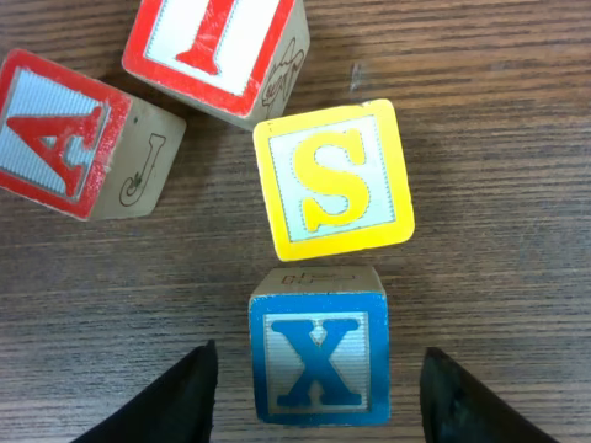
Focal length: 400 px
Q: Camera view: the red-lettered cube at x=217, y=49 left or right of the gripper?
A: For the red-lettered cube at x=217, y=49, it's left.
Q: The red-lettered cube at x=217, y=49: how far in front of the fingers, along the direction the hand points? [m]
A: Around 0.017 m forward.
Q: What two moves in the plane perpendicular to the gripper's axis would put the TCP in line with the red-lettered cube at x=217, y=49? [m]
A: It's 0.021 m left and 0.069 m up.
